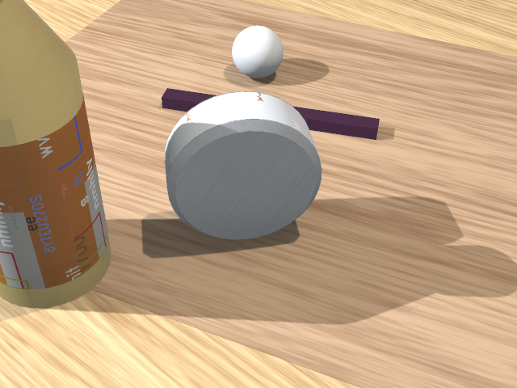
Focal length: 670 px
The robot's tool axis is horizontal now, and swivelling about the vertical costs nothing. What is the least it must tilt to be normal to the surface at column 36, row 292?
1°
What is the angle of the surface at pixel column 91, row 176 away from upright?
0°
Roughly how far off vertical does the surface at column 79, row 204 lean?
0°
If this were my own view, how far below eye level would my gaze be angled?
41°
